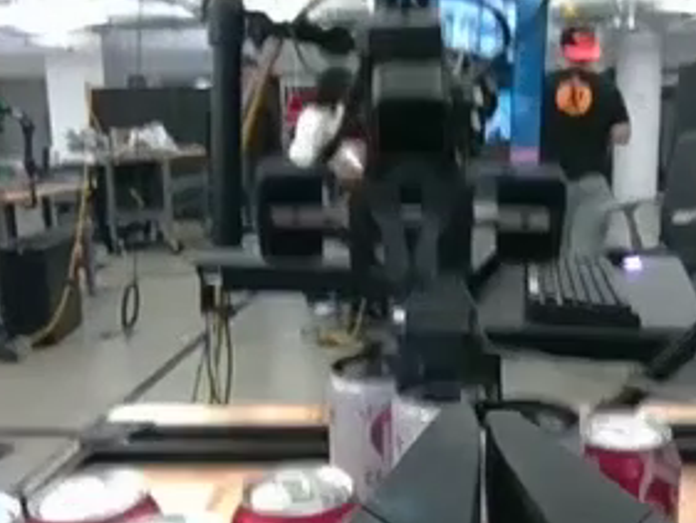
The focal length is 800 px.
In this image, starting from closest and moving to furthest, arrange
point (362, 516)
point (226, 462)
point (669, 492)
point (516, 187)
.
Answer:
point (362, 516) < point (669, 492) < point (516, 187) < point (226, 462)

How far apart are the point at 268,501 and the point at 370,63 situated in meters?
0.289

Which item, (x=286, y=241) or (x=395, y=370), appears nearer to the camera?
(x=395, y=370)

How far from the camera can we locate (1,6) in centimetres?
511.4

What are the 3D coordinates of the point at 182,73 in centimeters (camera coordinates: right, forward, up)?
(-107.6, 543.0, 122.9)

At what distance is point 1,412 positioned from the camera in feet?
11.149

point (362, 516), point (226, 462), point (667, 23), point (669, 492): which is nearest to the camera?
point (362, 516)

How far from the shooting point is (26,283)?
4431mm

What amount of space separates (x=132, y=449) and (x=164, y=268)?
500.5 cm

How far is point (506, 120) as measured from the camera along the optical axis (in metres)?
1.490

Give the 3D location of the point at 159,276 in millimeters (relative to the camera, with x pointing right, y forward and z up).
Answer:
(-1280, 5628, -109)

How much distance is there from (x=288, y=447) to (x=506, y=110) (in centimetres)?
88.1

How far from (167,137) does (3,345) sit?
1891mm

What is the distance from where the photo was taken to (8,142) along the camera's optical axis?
5167 millimetres

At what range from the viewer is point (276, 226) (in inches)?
19.54

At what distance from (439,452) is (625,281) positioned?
1304 mm

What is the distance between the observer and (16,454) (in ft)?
9.693

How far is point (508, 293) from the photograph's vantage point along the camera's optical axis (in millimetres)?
1242

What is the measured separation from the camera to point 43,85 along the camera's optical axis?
5.344 meters

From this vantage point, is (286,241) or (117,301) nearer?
(286,241)

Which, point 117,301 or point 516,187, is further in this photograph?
point 117,301

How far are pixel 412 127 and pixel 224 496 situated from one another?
1.404ft

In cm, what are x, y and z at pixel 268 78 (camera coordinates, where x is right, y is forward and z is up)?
(-12.8, 135.8, 30.1)
